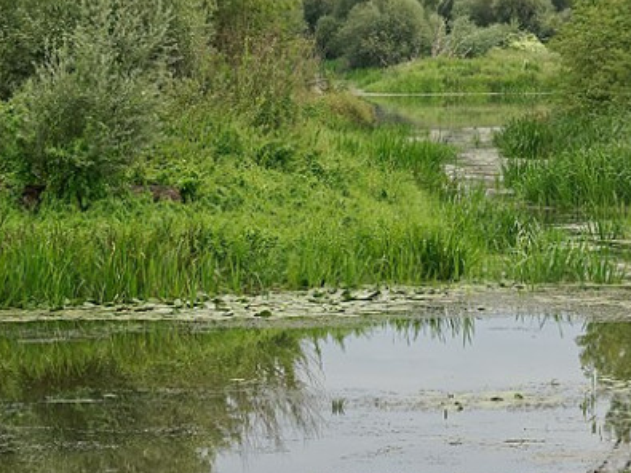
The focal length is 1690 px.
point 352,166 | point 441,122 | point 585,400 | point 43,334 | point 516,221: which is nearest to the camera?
point 585,400

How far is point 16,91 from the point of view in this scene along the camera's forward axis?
19107 millimetres

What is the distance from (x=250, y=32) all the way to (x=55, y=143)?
22628 millimetres

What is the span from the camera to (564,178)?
21.0m

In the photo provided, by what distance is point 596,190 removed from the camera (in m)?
20.5

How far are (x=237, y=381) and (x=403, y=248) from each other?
4.29 meters

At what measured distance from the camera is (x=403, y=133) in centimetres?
2744

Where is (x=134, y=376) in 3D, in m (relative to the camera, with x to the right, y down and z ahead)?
(-1.11, 0.86, 10.64)

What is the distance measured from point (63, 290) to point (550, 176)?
9.43m

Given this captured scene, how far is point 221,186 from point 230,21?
24.9 metres

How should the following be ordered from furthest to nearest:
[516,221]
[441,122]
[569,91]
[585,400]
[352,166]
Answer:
1. [441,122]
2. [569,91]
3. [352,166]
4. [516,221]
5. [585,400]

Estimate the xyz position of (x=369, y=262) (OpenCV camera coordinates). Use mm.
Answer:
(465, 223, 14376)

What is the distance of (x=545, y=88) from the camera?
150 feet

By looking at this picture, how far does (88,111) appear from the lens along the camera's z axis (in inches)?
634

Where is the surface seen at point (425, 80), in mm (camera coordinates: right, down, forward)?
(4502, -6366, 68610)

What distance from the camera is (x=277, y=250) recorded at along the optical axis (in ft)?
47.6

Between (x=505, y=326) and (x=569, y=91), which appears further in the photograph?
(x=569, y=91)

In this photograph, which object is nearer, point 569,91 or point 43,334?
point 43,334

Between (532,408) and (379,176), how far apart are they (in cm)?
1077

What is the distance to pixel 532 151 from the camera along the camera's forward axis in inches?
1138

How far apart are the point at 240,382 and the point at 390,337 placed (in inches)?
85.7

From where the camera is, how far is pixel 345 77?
240 feet
